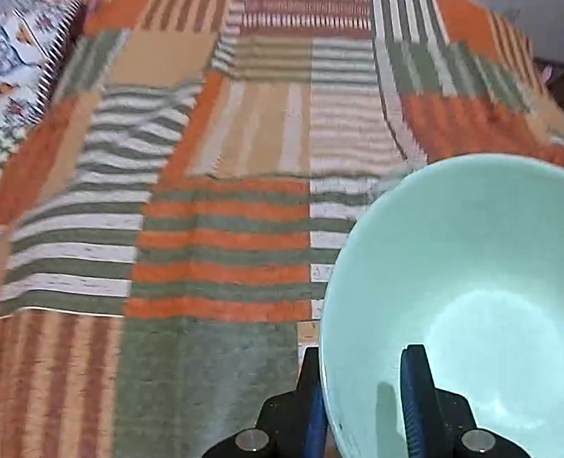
Depth reading at the pale green bowl located at (x=515, y=302)? I need it in inches.
~5.9 inches.

Which one is farther, camera-wise: point (x=92, y=368) or point (x=211, y=257)?
Point (x=211, y=257).

Any idea how far the pale green bowl located at (x=515, y=302) is from point (x=211, y=257)? I need it in inches.
~7.2 inches.

Tell me how far into the scene point (x=113, y=241) sits, measured from the camera. I need it in inches.
~10.8 inches.

Depth estimate for the striped patchwork bedspread located at (x=230, y=233), please. I need it in inches.
~11.0 inches.

How far from the camera would you say point (x=116, y=61) is? I need it in inches.
~18.2 inches.

camera to point (x=542, y=343) distance pls
I need it in inches.
~5.6 inches.

